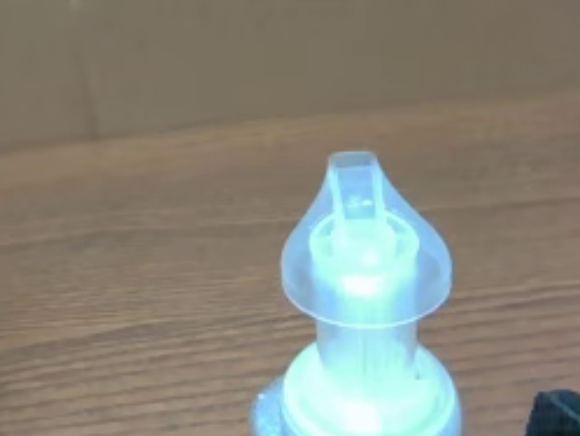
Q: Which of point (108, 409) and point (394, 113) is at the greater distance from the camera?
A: point (394, 113)
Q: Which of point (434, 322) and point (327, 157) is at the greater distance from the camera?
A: point (327, 157)
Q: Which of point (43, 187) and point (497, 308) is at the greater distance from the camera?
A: point (43, 187)
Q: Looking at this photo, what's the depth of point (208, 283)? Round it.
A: 0.44 m
